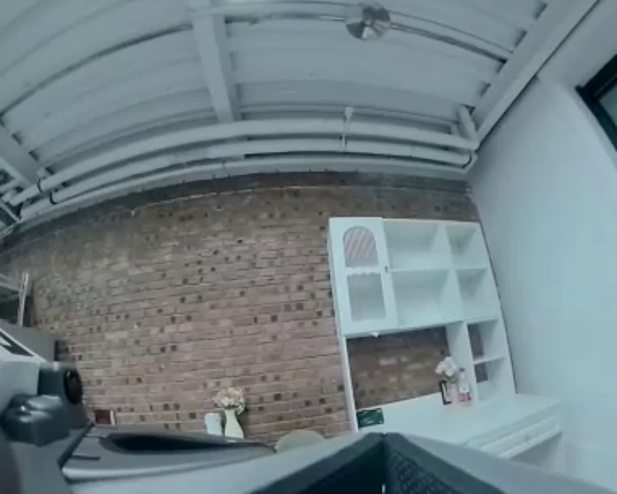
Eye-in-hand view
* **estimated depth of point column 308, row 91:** 1.809 m.
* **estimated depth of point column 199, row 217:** 1.857 m.
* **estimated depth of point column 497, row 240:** 1.548 m.
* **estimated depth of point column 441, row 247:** 1.437 m.
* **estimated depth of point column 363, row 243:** 1.368 m.
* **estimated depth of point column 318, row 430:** 1.205 m.
